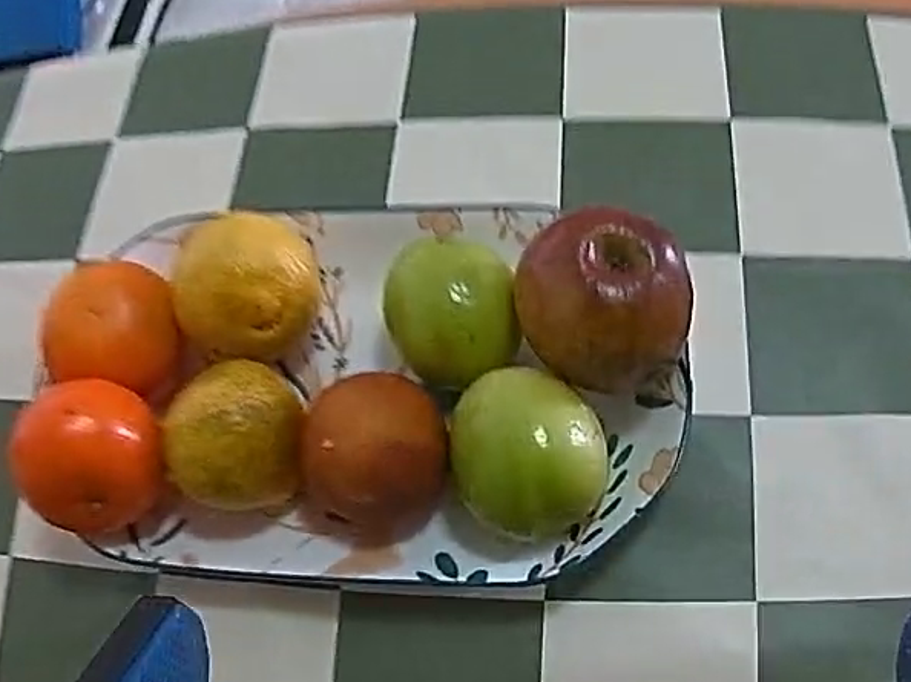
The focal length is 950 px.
### How far is the orange at (x=82, y=445) from me, looking through this camera? Use m. Format: JSON
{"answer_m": 0.311}

### Determine the physical width of the red apple at (x=601, y=285). Use m. Format: JSON
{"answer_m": 0.062}

### The green apple at (x=525, y=439): how wide? Use m. Format: JSON
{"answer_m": 0.053}

### How distant is the green apple at (x=525, y=439) from the red apple at (x=601, y=285)? Use m. Format: JSON
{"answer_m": 0.057}

### Determine the distance from the orange at (x=82, y=445) to the oval floral-patterned plate at (x=448, y=549). Use m. Format: JSON
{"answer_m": 0.141}

